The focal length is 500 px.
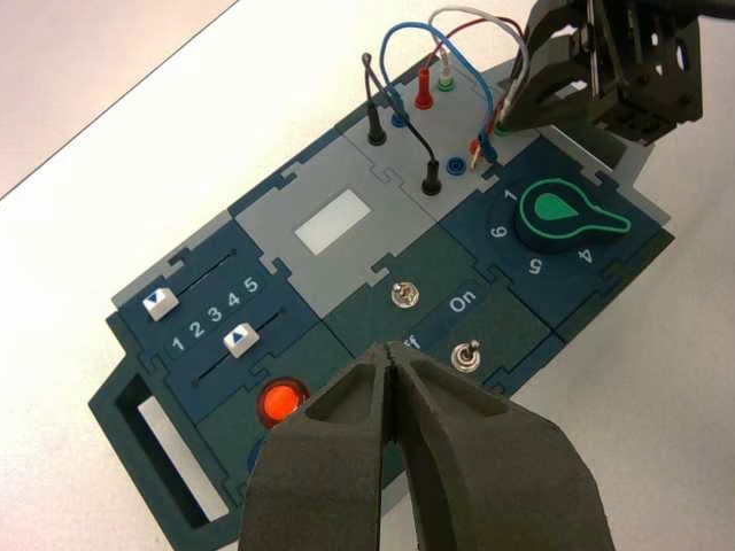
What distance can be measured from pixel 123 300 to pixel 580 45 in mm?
313

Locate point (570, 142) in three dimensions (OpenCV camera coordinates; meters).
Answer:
(0.138, -0.091, 0.344)

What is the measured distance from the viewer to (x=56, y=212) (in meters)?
0.461

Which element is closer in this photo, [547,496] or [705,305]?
[547,496]

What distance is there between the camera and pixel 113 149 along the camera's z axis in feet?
1.581

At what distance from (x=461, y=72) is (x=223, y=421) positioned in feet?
0.972

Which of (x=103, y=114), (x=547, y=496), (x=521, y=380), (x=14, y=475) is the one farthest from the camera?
(x=103, y=114)

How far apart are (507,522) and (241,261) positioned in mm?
286

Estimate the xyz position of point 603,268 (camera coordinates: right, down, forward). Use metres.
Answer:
(0.145, -0.005, 0.309)

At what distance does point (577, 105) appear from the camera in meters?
0.287

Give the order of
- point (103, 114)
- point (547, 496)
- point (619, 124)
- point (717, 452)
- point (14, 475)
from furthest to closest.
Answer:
1. point (103, 114)
2. point (14, 475)
3. point (717, 452)
4. point (619, 124)
5. point (547, 496)

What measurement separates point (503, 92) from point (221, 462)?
31.3cm

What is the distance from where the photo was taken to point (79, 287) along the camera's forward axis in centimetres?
43.2

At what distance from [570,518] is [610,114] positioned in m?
0.214

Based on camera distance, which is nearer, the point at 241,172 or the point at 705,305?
the point at 705,305

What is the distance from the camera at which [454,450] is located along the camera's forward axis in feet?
0.253

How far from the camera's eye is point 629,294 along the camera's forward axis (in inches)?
15.39

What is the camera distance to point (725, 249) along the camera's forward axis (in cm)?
39.7

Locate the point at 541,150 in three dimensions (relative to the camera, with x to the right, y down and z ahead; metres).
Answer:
(0.119, -0.085, 0.343)

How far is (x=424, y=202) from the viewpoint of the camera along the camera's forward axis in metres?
0.337

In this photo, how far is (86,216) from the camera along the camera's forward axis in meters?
0.457

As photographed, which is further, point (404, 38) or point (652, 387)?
point (404, 38)

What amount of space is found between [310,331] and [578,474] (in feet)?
0.814
